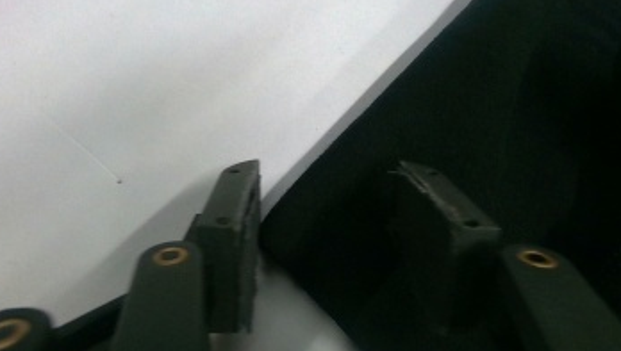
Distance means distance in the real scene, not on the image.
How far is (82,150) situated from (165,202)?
28 mm

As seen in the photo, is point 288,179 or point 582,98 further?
point 582,98

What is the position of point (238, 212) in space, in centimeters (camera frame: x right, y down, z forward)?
(-1.4, 0.7, 7.4)

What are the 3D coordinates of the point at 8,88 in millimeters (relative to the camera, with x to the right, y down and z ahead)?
(-89, -26, 109)

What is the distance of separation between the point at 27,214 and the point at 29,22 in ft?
0.209

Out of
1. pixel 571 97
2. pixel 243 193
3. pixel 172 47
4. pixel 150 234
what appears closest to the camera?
pixel 243 193

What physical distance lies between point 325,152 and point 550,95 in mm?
87

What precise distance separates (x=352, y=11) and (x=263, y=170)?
76mm

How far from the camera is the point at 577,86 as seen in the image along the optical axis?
0.154m

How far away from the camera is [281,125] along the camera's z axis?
0.412ft

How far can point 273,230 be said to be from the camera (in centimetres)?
10.2

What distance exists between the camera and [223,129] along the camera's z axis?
120 millimetres

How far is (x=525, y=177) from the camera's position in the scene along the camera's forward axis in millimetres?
120

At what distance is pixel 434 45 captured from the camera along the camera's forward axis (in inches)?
5.20

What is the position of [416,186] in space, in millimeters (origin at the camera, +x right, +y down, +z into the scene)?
(23, 2, 86)

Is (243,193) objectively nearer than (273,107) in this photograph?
Yes

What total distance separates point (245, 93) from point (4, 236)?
7.8 centimetres

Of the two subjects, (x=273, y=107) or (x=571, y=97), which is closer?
(x=273, y=107)

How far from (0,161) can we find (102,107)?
30 mm

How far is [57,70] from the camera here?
0.376 ft

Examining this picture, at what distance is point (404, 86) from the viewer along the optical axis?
0.119 metres

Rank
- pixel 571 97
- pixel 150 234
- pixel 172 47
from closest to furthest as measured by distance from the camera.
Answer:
pixel 150 234
pixel 172 47
pixel 571 97

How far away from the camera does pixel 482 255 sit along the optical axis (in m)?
0.070
